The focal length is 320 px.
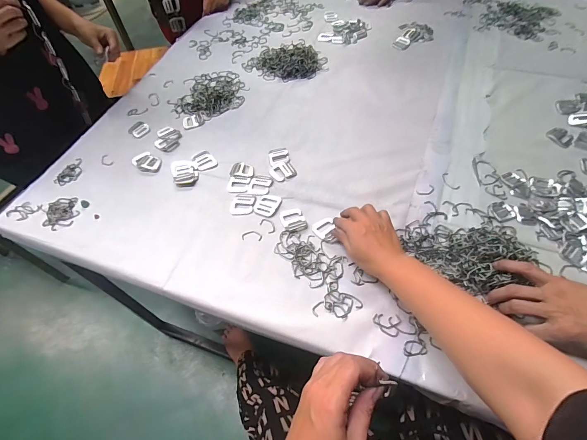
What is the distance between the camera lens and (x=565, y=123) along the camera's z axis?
2.143 ft

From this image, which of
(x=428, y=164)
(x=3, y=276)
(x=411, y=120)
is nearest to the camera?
(x=428, y=164)

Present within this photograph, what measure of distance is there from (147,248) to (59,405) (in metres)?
1.10

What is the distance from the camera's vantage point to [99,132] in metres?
0.77

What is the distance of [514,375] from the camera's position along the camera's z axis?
281mm

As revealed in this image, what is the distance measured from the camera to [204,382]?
1.17 m

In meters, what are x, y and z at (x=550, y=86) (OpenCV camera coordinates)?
(0.586, -0.304, 0.724)

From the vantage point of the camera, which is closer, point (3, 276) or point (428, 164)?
point (428, 164)

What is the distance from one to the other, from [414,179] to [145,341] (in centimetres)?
124.7

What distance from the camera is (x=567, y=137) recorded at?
0.63 metres

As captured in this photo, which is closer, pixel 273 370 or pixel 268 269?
pixel 268 269

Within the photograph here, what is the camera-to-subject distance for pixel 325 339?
437 mm

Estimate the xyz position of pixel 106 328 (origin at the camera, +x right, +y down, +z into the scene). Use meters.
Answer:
(-0.782, 0.452, 1.332)

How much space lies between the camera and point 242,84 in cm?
81.7

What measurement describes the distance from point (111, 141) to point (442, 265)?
73.6 cm

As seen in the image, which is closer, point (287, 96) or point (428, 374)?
point (428, 374)

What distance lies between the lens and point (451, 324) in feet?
1.13

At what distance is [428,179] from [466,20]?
2.175 ft

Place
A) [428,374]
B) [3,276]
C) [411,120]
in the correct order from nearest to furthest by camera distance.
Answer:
[428,374] < [411,120] < [3,276]

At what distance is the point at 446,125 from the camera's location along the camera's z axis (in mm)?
672

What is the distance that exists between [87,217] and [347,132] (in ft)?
1.79

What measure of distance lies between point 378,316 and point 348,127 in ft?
1.34

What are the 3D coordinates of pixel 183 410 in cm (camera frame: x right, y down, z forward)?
(-38.3, 66.2, 110.9)
